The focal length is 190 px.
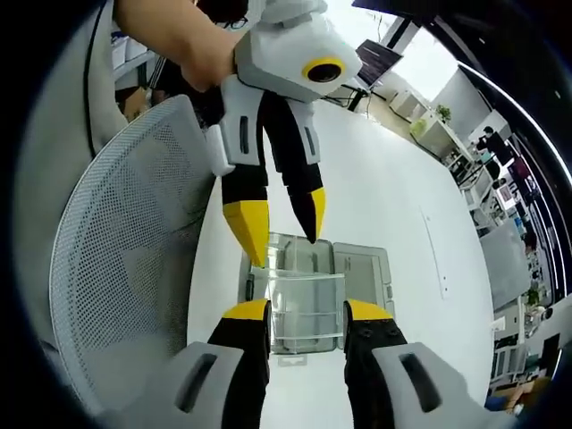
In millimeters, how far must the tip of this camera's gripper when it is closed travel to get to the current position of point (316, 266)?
173

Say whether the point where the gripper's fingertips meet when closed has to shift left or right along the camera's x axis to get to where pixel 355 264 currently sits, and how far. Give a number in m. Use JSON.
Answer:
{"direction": "right", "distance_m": 0.080}

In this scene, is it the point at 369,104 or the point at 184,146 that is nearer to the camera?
the point at 184,146

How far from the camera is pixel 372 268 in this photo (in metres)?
0.307

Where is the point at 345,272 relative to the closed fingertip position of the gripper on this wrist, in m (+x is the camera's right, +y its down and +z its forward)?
(0.060, 0.030, 0.155)

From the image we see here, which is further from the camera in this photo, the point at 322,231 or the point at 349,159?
the point at 349,159

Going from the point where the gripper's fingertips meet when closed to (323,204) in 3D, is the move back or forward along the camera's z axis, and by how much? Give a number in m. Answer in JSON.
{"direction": "forward", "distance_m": 0.042}

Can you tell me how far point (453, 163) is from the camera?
2.889m

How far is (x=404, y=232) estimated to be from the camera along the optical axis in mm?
427

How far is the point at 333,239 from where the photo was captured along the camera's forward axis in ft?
1.115

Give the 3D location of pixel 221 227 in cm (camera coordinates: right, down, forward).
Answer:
(-12.3, 1.5, 27.8)

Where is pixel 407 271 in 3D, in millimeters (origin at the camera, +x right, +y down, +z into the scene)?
(245, 123, 369)

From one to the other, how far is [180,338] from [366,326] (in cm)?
25.9

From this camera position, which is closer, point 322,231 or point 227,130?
point 227,130

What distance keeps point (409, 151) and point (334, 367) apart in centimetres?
87.7

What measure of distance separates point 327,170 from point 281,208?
0.167 meters

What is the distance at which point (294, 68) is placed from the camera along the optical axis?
3.48 inches

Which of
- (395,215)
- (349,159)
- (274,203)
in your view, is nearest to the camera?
(274,203)

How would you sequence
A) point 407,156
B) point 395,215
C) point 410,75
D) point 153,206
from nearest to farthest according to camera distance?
point 153,206 < point 395,215 < point 407,156 < point 410,75

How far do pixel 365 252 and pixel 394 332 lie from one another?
0.839 feet

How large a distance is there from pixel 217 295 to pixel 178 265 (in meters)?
0.081

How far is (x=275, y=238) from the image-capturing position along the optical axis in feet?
0.867

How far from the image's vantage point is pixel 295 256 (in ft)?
0.958

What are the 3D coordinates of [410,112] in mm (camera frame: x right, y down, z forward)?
(2703, -2574, 3491)

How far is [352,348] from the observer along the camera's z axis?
0.064 metres

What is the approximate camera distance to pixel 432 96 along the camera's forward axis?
325.2 centimetres
